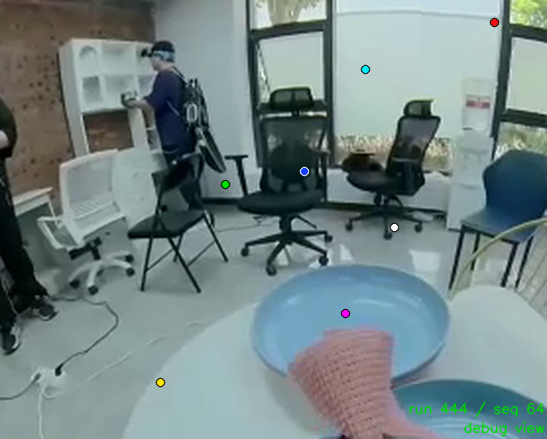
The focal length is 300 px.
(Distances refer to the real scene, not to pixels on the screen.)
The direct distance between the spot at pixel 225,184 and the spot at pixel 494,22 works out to 3.2 m.
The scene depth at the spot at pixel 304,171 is 2.2 m.
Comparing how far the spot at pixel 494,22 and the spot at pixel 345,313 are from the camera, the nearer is the spot at pixel 345,313.
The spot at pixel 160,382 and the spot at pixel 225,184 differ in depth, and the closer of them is the spot at pixel 160,382.
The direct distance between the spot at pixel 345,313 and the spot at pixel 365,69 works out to 3.0 m.
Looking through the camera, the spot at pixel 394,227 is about 2.4 m away.
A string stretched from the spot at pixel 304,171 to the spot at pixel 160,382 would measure 2.0 m.
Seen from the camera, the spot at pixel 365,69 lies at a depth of 2.8 m.
